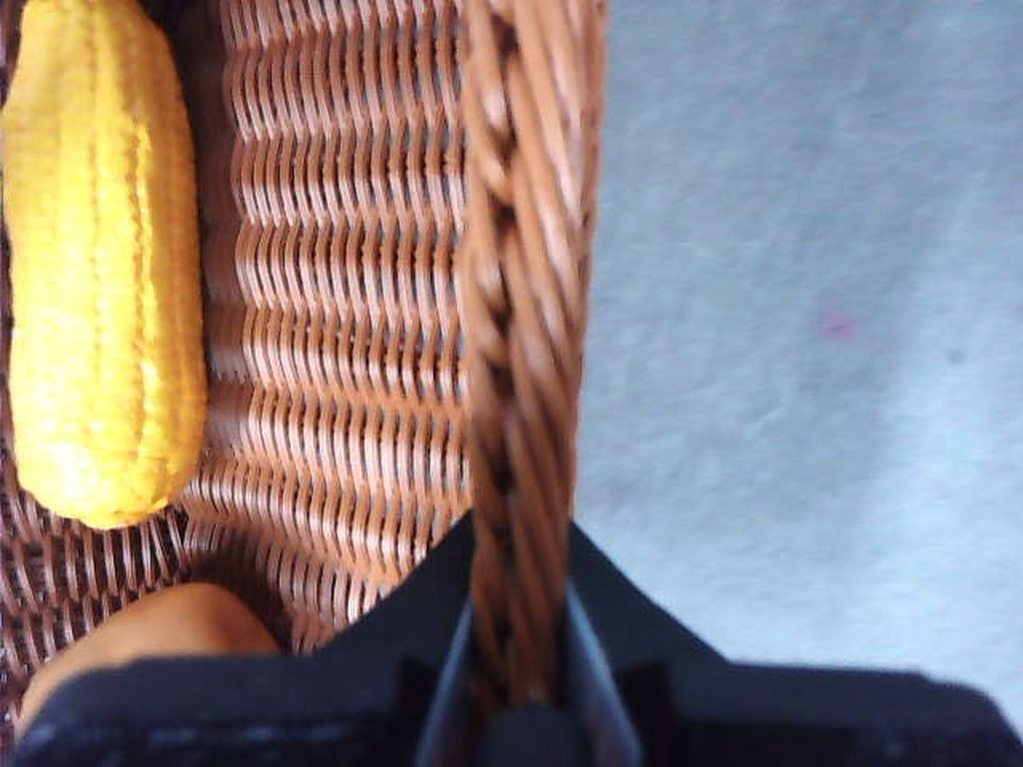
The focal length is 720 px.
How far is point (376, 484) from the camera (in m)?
0.19
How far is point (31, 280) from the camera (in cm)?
18.9
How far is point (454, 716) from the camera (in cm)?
7.3
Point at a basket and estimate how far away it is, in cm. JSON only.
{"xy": [520, 288], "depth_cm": 9.0}
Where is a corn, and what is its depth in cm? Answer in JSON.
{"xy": [99, 264], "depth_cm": 18.9}
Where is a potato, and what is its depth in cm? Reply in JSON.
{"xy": [143, 638], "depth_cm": 20.1}
